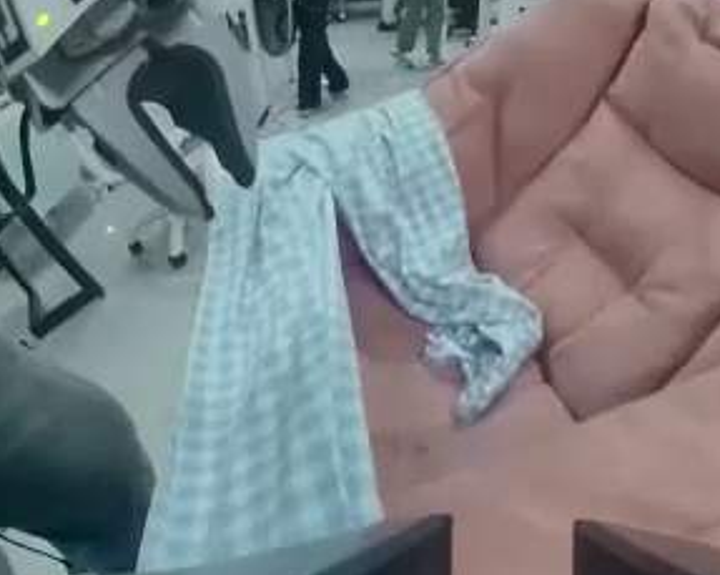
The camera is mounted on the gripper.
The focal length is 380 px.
depth of the spot at pixel (x=661, y=400) ... 16cm
depth of the spot at pixel (x=227, y=144) ... 24cm
distance from camera to the spot at pixel (x=568, y=397) ... 34cm
camera range to the spot at pixel (x=600, y=317) ... 35cm
lens-to-spot at pixel (x=179, y=480) distance ... 25cm
